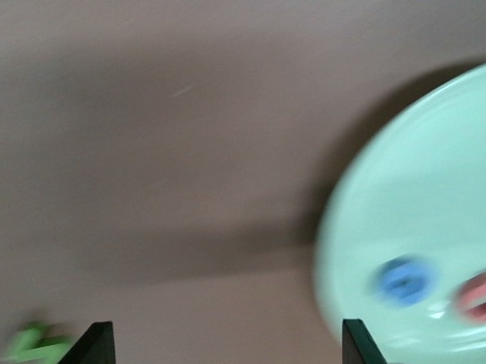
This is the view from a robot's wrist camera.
Check whether the end effector's approach axis comes within 5 cm of the mint green plate @ column 436, row 191. Yes or no?
=> No.
Forward distance along the gripper's pointing direction, fingertips to the mint green plate @ column 436, row 191? Round it.
=> 5 cm.
